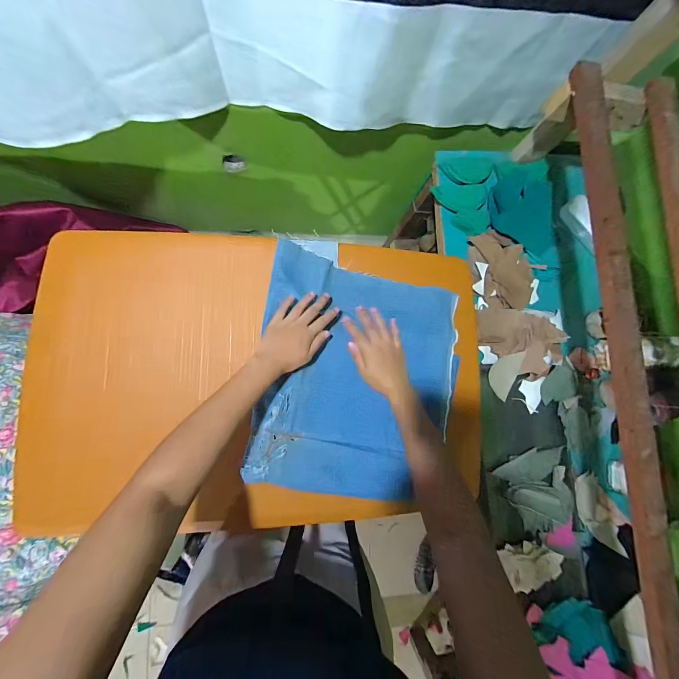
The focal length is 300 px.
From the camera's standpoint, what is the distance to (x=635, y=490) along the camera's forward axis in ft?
1.448

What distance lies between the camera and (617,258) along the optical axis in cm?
45.6

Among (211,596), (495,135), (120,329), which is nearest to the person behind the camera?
(211,596)

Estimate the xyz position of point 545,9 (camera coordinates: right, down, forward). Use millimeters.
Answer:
(332, -531, 490)

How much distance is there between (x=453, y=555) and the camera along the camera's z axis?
36.5 centimetres

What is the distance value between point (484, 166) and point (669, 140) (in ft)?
1.021

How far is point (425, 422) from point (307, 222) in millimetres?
948

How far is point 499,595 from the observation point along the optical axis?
33.8cm

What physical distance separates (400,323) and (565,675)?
0.804 meters

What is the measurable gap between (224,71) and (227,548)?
87.1 cm

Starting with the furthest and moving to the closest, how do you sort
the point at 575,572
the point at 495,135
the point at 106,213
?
the point at 106,213 → the point at 495,135 → the point at 575,572

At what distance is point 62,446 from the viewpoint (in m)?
0.472

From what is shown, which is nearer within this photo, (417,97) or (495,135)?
(417,97)

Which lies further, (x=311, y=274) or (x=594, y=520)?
(x=594, y=520)

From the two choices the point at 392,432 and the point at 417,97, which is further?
the point at 417,97

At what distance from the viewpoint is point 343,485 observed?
0.487 m

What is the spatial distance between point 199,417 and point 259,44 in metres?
0.633

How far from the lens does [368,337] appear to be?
500mm

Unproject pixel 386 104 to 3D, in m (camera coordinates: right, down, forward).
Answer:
(0.095, -0.480, 0.621)

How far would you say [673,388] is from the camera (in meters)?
0.603

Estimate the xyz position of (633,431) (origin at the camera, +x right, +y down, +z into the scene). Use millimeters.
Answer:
(429, 134, 443)

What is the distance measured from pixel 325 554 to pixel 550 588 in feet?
1.679

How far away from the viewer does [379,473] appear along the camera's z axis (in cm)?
49.2
